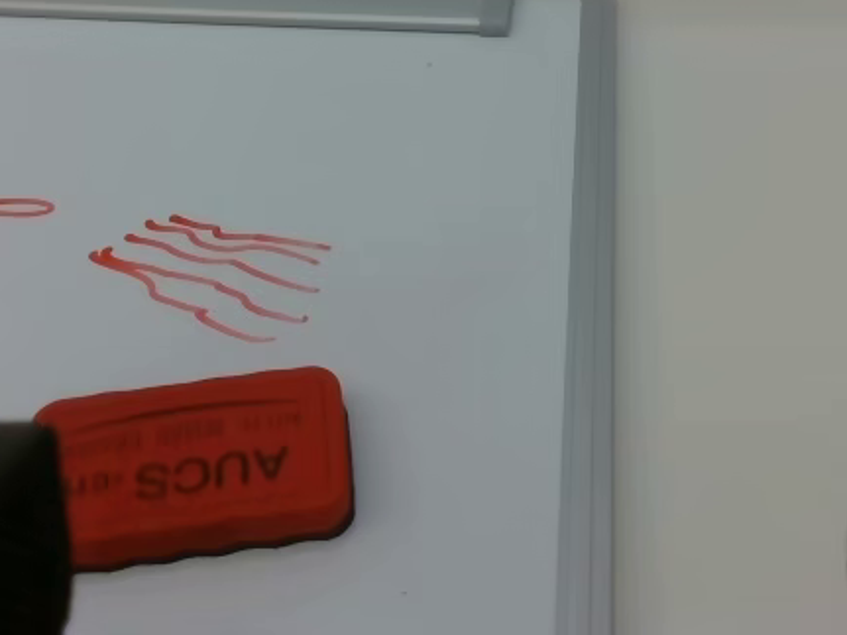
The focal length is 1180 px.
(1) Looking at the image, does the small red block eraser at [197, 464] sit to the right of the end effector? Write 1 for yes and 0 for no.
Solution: 0
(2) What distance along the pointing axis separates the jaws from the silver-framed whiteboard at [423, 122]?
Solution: 403 millimeters
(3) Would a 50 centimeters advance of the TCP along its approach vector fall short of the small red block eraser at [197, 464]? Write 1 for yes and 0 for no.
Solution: 0
